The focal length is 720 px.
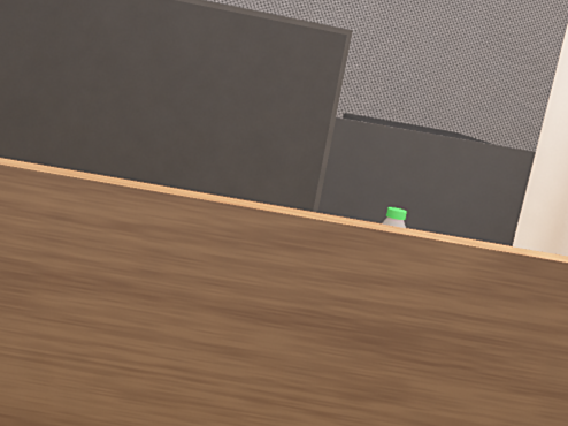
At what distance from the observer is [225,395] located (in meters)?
0.431

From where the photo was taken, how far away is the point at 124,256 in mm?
412

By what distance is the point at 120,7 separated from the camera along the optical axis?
3.298 feet

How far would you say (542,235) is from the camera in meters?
0.699

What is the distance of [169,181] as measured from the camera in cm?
109.4

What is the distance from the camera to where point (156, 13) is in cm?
102.6

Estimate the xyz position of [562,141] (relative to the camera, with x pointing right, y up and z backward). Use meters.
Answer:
(0.255, 0.066, -0.679)

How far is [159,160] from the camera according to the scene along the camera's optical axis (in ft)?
3.542

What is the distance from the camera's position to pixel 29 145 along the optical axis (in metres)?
1.005

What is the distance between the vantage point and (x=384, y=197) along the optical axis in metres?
1.502
